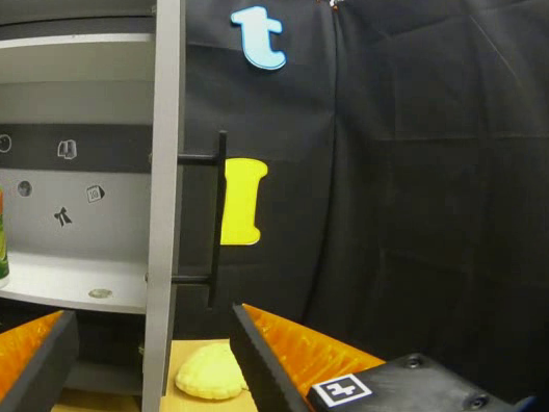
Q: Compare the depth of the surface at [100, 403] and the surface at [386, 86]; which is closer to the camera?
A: surface at [100, 403]
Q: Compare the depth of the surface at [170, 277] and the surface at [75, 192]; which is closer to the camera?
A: surface at [170, 277]
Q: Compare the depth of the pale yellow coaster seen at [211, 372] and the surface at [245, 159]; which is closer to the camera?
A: pale yellow coaster seen at [211, 372]
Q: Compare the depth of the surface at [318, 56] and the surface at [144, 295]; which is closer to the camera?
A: surface at [144, 295]
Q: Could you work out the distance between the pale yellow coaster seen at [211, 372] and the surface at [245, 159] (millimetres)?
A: 738
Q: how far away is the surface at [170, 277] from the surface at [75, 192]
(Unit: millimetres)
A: 600
